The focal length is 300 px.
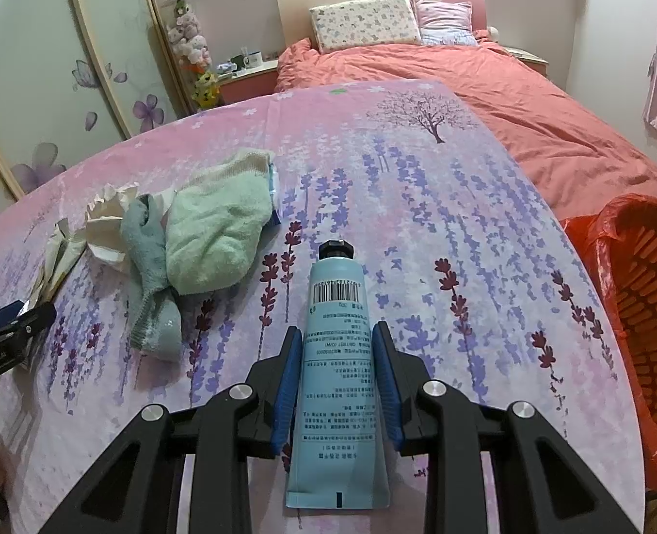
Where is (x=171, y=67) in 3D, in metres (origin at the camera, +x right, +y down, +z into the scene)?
(-1.126, -1.391, 1.552)

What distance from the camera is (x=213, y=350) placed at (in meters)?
0.133

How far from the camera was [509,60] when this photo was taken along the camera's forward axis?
115.8cm

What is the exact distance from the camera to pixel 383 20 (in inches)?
52.59

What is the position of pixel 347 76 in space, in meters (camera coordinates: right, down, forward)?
(0.076, -0.810, 1.092)

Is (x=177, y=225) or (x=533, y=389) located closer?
(x=533, y=389)

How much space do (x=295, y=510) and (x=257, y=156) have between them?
18.2cm

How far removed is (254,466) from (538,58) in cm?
263.1

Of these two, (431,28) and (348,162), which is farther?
(431,28)

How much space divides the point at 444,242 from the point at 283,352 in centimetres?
10.3

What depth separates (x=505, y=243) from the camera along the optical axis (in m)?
0.145

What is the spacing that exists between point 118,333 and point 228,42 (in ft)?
7.162

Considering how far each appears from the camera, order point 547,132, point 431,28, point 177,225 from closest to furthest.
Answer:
point 177,225
point 547,132
point 431,28

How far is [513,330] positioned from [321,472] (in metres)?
0.100

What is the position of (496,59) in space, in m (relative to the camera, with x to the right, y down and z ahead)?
(0.921, -1.149, 1.166)

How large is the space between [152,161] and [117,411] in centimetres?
27.7

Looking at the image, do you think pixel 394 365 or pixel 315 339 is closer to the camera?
pixel 394 365

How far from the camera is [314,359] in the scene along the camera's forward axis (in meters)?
0.105

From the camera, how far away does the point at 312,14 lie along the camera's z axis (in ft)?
4.388

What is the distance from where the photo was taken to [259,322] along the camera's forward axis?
139 millimetres

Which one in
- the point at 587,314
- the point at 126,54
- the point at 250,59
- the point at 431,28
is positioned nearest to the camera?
the point at 587,314

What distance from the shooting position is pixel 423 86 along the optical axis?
1.003 ft

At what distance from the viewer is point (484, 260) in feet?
0.461
